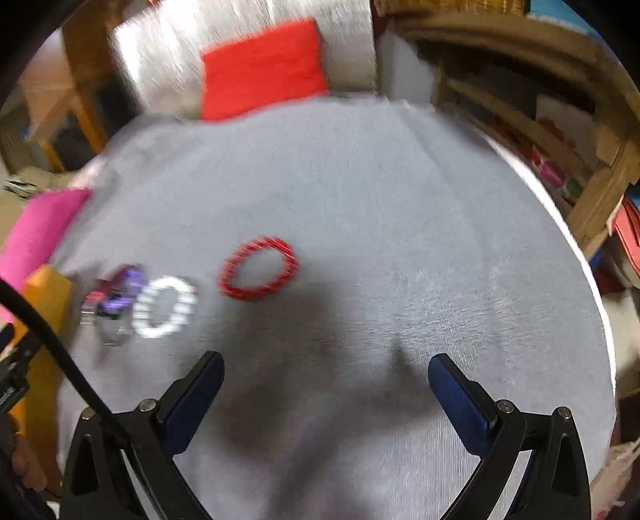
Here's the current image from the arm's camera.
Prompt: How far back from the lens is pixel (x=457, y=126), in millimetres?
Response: ~327 millimetres

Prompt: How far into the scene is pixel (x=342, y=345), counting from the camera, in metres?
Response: ~0.155 metres

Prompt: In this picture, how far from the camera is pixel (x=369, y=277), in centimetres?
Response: ~18.0 centimetres

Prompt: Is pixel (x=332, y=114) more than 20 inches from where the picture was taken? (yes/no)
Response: No

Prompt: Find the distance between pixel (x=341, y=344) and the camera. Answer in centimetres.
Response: ~15.6 centimetres

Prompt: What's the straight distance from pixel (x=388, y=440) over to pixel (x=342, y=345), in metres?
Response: ~0.069 metres

